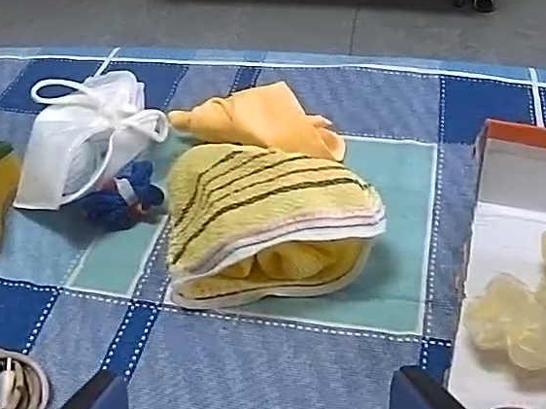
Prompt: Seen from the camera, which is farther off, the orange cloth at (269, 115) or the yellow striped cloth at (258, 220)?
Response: The orange cloth.

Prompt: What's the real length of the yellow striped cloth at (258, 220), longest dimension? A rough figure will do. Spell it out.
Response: Ten centimetres.

